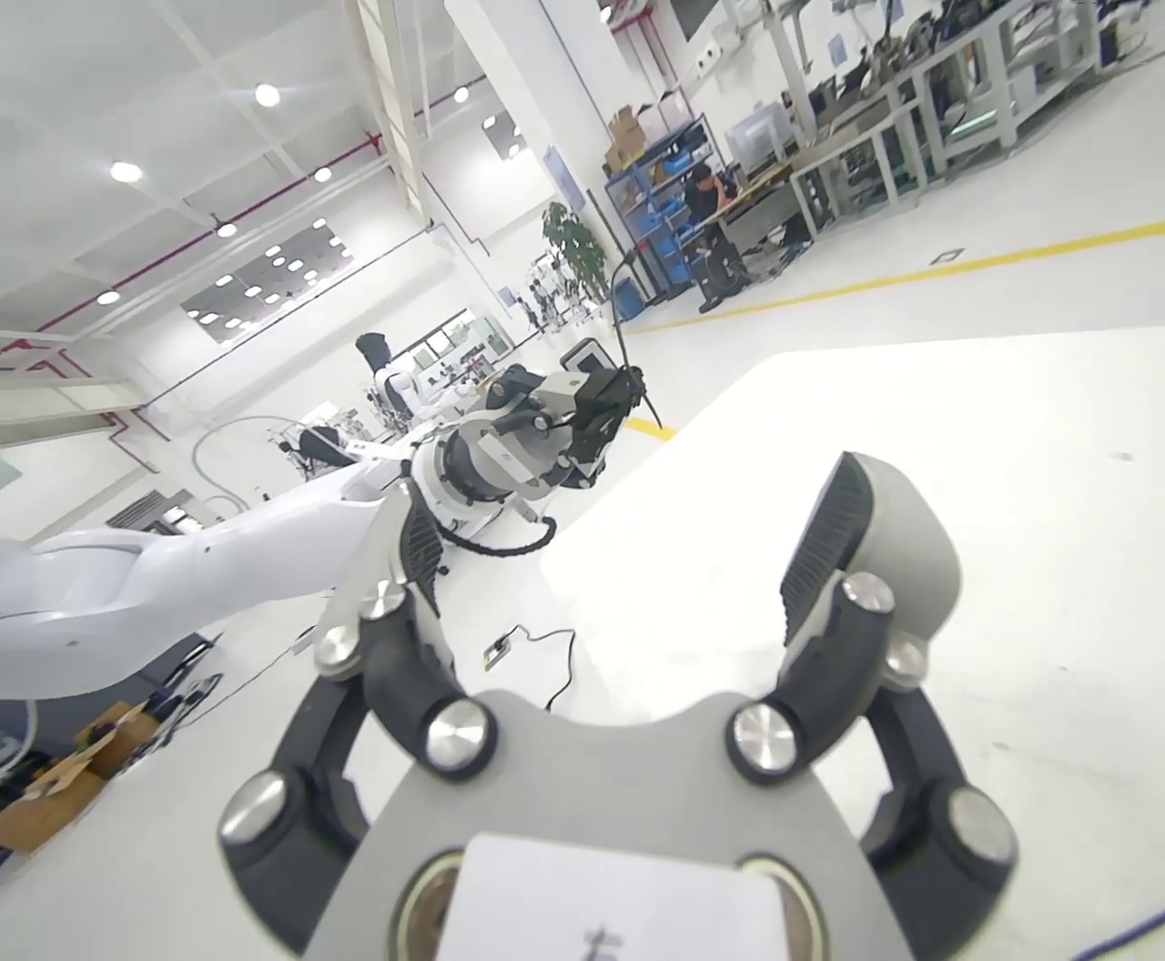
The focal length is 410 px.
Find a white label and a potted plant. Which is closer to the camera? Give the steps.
White label: at (528, 899), depth ≈ 4.3 cm
Potted plant: at (568, 235), depth ≈ 500.7 cm
Compare the depths: 4.3 < 500.7
Closer: white label
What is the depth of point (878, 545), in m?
0.077
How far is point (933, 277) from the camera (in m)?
2.069
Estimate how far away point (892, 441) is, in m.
0.441
